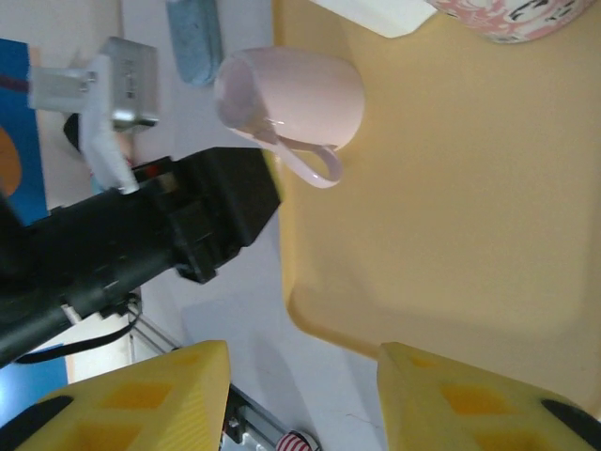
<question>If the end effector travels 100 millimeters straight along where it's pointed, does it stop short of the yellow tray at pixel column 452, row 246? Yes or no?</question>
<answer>yes</answer>
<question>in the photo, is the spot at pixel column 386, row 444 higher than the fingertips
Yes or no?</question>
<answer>no</answer>
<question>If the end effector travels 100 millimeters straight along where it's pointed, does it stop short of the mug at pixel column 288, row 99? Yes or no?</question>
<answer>yes</answer>
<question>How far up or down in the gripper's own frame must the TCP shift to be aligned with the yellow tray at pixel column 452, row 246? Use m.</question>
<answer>down by 0.061 meters</answer>
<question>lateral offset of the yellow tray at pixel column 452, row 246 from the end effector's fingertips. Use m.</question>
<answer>right by 0.108 meters</answer>
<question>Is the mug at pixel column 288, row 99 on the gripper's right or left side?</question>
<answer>left</answer>
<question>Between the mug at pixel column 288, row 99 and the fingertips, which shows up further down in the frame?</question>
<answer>the fingertips</answer>
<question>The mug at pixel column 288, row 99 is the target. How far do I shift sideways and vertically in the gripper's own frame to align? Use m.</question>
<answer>left by 0.010 meters, up by 0.035 meters</answer>
